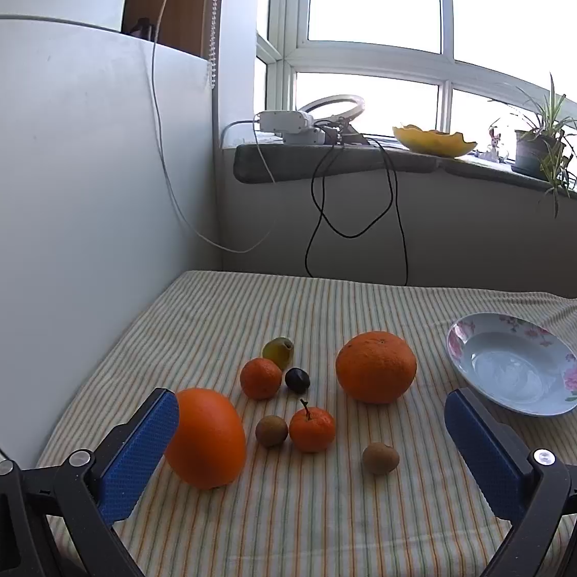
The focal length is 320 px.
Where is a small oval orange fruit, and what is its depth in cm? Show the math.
Pixel: (260, 378)
Endpoints: (239, 378), (281, 378)
Size in pixels = 281 - 239 = 42 px
Actual size ~ 3.8 cm
Distance = focal length * actual size / size in pixels = 320 * 3.8 / 42 = 29.0 cm
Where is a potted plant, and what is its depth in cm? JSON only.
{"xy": [539, 146], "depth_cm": 50.5}
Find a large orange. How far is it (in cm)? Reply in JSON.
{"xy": [206, 450], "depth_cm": 18.1}
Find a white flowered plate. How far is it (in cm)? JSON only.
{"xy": [508, 357], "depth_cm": 32.6}
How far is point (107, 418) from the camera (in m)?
0.242
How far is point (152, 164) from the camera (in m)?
0.396
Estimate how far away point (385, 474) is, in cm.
21.5
